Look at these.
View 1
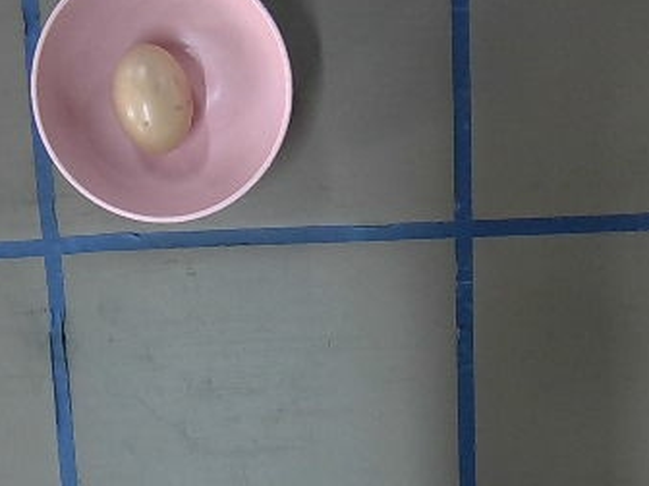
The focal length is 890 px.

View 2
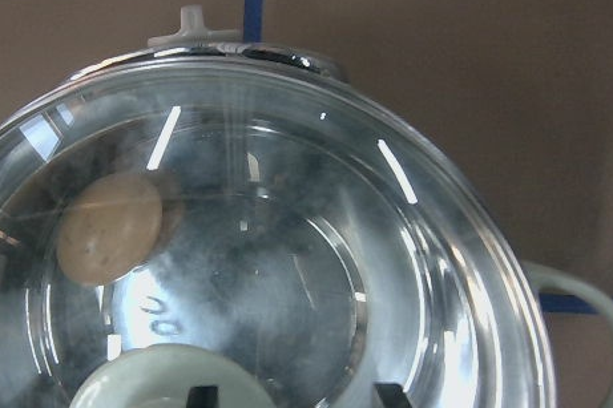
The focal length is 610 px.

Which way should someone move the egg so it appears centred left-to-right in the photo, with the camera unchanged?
Right.
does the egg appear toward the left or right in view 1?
Left.
